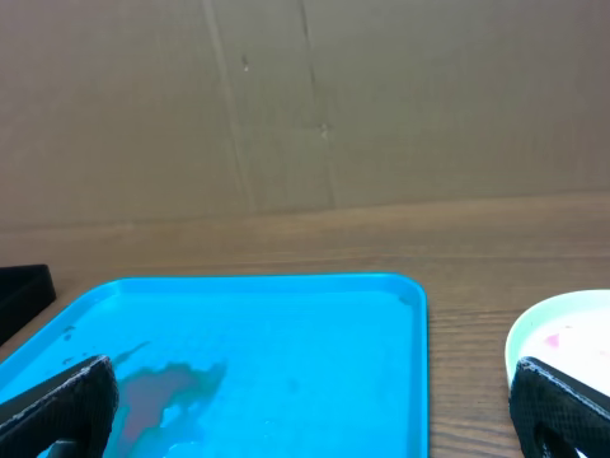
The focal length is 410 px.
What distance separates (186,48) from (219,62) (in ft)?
0.183

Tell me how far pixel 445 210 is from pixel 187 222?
432 mm

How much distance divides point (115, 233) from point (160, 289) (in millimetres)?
289

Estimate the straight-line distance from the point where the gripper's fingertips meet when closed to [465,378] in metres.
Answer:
0.262

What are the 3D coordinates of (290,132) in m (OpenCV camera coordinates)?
(-0.022, -0.147, 0.634)

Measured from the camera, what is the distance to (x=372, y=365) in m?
0.339

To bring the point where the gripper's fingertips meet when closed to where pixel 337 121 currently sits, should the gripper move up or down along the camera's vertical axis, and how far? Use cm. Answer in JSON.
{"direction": "up", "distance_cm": 19.3}

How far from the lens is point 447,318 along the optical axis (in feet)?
1.237

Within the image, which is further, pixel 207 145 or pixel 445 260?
pixel 207 145

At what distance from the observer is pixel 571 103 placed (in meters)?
0.514

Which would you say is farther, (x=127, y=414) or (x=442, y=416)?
(x=127, y=414)

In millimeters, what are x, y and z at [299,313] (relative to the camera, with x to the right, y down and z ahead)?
(-6, 86, 422)

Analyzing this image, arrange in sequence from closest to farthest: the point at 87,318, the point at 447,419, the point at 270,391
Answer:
the point at 447,419
the point at 270,391
the point at 87,318

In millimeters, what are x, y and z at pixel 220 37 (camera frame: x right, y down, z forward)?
(-123, -279, 599)

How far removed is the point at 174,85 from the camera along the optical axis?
65.1 cm

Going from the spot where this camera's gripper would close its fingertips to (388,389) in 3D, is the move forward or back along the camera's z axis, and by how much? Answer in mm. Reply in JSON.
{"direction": "forward", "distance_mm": 218}

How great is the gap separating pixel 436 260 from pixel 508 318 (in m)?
0.120

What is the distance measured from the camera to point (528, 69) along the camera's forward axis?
1.679 feet

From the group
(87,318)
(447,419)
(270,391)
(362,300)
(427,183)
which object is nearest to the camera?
(447,419)

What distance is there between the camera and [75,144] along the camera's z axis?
2.469 feet

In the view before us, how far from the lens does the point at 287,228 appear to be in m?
0.625

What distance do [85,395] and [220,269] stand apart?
0.468 meters

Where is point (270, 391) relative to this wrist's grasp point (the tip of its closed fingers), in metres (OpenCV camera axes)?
(-0.030, 0.097, 0.240)

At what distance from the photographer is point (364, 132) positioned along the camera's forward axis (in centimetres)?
60.3

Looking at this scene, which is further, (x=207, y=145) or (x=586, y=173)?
(x=207, y=145)

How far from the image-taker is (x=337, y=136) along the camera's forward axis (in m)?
0.616

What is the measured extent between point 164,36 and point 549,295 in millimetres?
614
